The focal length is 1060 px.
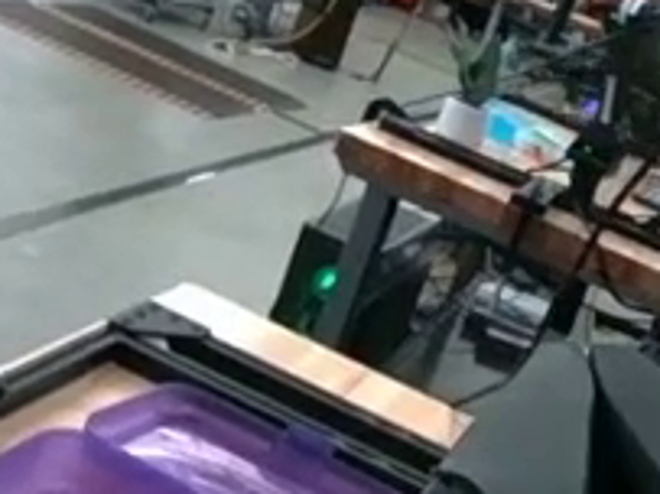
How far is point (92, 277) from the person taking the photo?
299.2 centimetres

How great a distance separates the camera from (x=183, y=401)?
0.802m

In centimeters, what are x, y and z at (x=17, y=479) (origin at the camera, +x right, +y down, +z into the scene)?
(-17.0, 12.9, 62.9)

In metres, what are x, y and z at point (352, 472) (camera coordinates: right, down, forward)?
(0.020, 0.163, 0.778)

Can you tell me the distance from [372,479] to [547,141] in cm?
157.2

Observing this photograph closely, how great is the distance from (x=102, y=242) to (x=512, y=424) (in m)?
3.216

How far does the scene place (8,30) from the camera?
500.7cm

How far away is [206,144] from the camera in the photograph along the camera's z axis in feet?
14.407

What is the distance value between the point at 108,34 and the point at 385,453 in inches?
195.55

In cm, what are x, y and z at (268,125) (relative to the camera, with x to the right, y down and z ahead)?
(-26.1, -56.1, 492.3)

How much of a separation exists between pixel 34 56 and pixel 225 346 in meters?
4.134

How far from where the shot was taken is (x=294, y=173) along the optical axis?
4.382m

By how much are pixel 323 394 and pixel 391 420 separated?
0.060 metres

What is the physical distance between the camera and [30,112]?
408.2cm

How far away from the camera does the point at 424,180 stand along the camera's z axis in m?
1.836

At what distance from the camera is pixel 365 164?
74.04 inches

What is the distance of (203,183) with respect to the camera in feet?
12.898
